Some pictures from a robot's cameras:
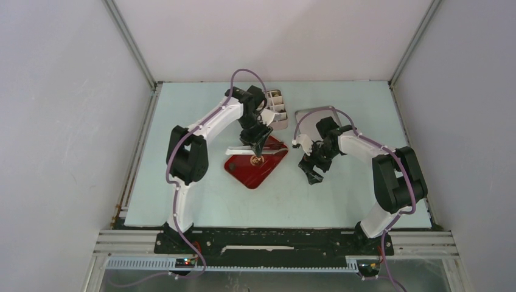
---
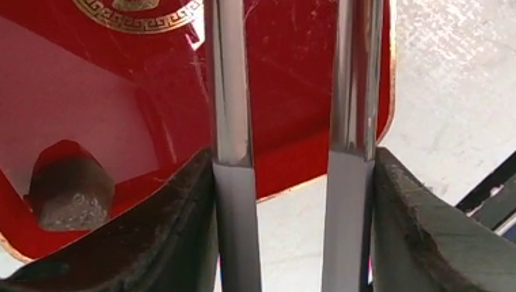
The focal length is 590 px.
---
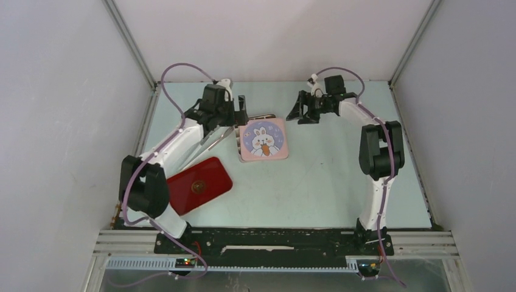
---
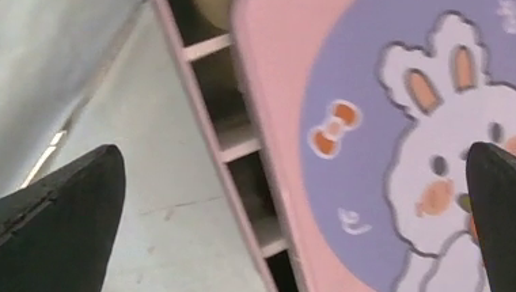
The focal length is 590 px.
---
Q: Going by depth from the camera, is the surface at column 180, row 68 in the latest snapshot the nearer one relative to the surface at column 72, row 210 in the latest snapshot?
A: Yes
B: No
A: B
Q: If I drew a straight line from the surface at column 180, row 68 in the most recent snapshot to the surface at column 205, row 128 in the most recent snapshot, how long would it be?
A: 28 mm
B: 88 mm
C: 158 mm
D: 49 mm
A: A
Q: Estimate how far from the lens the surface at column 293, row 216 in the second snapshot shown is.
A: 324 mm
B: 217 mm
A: A
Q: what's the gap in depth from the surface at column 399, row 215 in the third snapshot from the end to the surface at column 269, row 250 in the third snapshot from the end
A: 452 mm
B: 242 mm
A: B
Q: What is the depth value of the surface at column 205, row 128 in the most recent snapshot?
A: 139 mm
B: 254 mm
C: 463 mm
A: B
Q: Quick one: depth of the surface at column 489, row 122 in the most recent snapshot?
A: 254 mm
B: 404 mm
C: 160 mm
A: A
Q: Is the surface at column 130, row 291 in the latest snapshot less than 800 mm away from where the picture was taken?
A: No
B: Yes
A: B
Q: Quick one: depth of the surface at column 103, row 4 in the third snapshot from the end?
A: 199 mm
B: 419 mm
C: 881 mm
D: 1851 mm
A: A
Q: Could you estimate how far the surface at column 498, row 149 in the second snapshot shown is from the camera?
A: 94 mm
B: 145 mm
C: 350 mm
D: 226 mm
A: C
